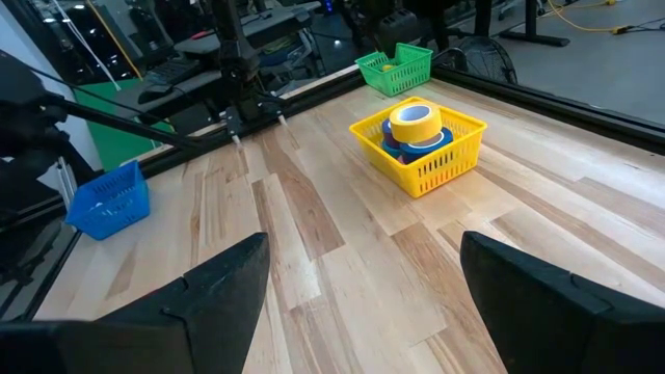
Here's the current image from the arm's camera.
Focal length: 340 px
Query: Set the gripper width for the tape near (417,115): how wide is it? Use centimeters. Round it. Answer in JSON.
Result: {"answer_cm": 6}
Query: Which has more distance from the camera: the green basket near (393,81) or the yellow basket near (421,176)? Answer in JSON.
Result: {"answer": "green basket"}
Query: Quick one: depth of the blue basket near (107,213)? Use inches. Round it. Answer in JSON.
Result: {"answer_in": 21}
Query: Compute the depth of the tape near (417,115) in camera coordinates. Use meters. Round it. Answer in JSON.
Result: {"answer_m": 0.41}
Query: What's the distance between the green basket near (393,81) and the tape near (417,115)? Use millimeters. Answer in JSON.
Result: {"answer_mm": 261}
